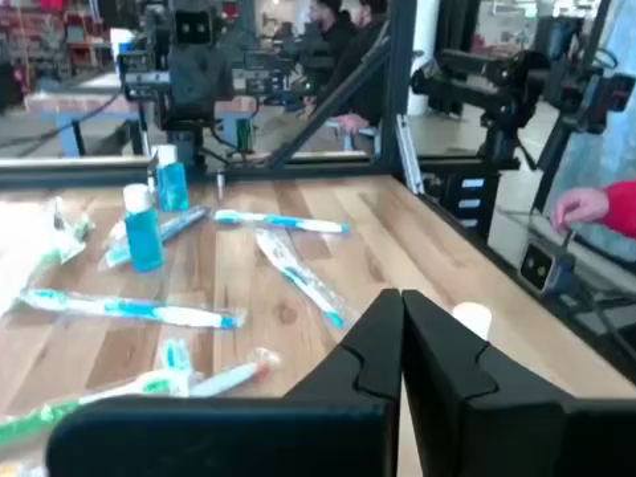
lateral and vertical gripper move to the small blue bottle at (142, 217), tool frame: left by 0.233 meters, down by 0.068 meters
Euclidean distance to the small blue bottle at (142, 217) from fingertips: 0.398 meters
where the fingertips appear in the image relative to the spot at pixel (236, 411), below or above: above
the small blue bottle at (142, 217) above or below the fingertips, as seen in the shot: above
